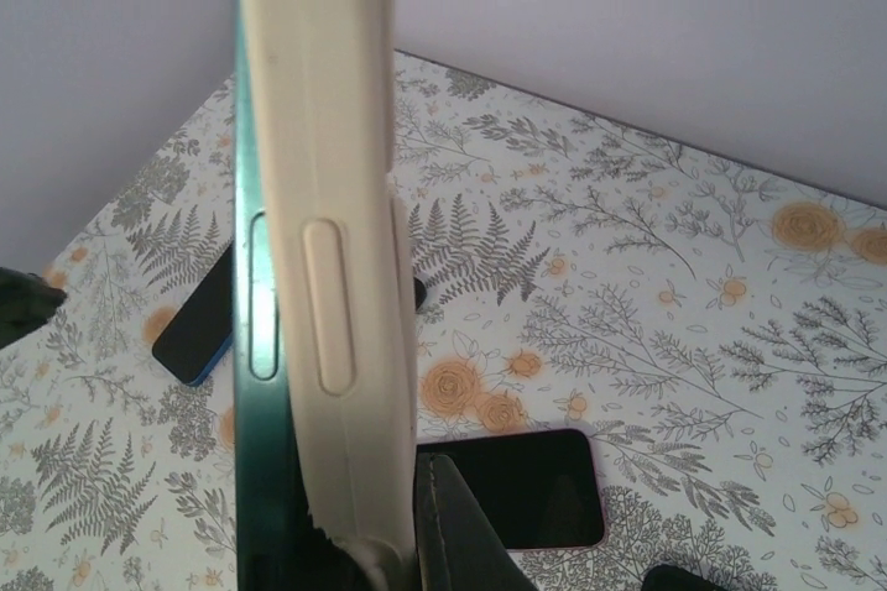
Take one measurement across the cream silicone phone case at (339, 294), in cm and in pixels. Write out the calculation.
True span ~ 1.4 cm
Opposite edges: (278, 299), (411, 289)
Span in the image = sqrt((411 - 278)**2 + (299 - 289)**2) = 133 px
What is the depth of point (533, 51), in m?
0.453
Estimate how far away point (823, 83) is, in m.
0.313
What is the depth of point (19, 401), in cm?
52.0
